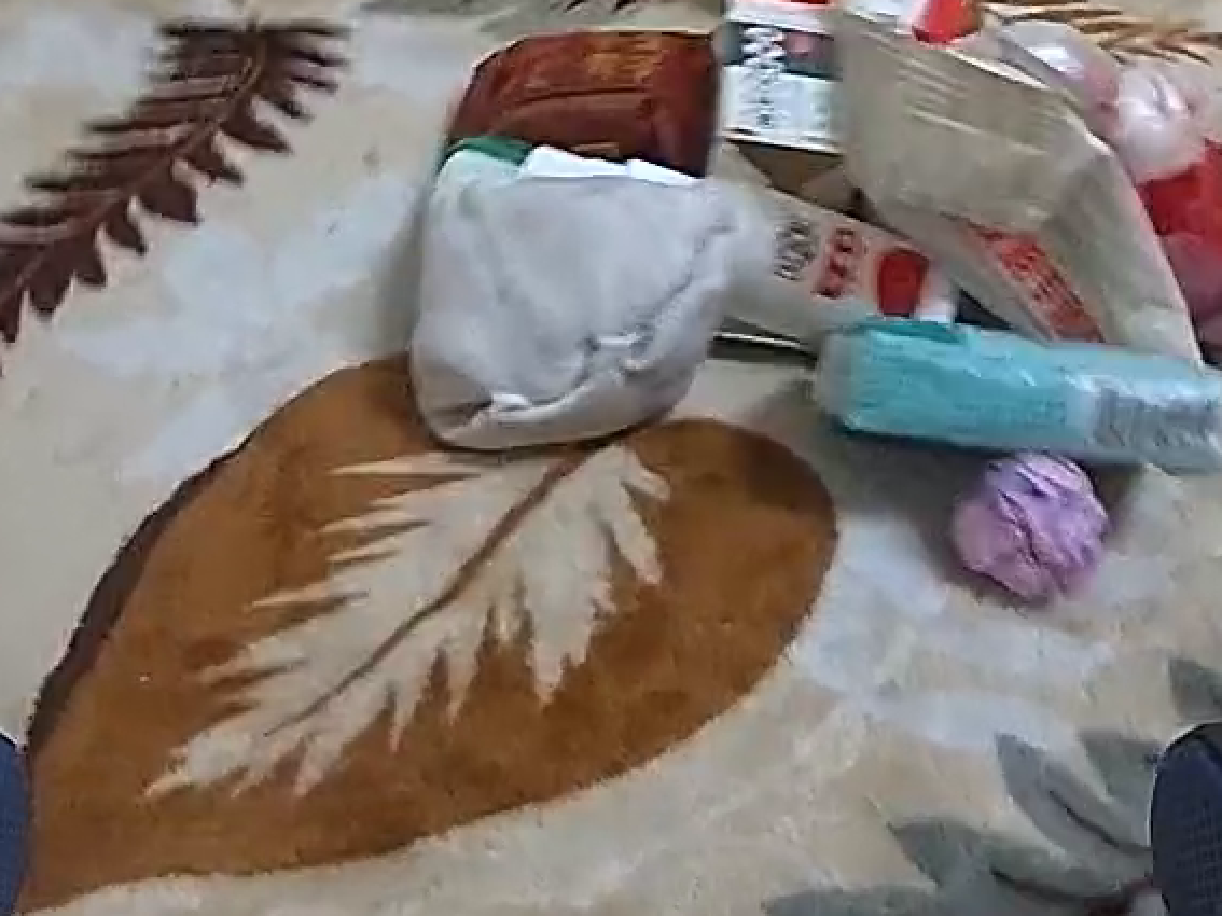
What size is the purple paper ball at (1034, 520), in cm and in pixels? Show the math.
Physical span: about 2.7 cm
Edges: (997, 590), (1066, 461)
Span in pixels = sqrt((1066 - 997)^2 + (590 - 461)^2) = 146 px
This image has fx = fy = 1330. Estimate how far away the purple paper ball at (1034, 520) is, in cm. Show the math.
Distance from the camera = focal length * physical span / span in pixels = 1330 * 2.7 / 146 = 24.6 cm
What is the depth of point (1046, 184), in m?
0.243
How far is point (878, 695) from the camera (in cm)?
21.4
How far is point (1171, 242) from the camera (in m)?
0.301
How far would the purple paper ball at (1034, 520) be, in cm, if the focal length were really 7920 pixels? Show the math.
Distance from the camera = focal length * physical span / span in pixels = 7920 * 2.7 / 146 = 146.5 cm
